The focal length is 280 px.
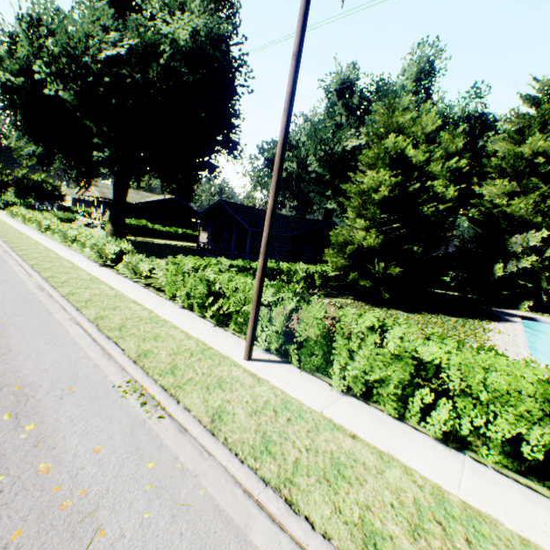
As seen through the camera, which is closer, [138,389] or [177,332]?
[138,389]

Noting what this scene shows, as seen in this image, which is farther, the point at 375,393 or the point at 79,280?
the point at 79,280

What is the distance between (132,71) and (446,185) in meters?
27.2

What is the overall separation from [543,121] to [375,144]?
77.4 ft

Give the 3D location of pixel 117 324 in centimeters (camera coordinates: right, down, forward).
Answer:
(-435, 136, 778)

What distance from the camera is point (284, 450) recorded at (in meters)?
4.17

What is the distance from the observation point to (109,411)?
452 centimetres

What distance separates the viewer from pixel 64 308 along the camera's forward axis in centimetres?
859

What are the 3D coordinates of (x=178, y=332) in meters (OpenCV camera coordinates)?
(-2.71, 1.63, 7.88)

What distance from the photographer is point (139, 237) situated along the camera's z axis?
127 feet

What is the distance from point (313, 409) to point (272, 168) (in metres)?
38.1

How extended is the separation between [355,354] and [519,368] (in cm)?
272

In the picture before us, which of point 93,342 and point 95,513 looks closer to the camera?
point 95,513

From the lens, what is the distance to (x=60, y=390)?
4819mm

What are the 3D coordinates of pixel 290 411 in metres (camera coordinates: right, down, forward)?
(0.29, 2.51, 5.14)

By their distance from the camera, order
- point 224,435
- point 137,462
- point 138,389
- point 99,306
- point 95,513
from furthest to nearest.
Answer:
point 99,306 → point 138,389 → point 224,435 → point 137,462 → point 95,513

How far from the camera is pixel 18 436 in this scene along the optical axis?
3769mm

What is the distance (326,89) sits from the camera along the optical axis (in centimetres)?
3928

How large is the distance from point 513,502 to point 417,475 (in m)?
1.29

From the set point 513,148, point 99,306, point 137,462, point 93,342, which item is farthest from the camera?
point 513,148

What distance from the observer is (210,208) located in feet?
94.8

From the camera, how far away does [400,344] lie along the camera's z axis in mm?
5380

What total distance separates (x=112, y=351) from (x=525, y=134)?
39920mm
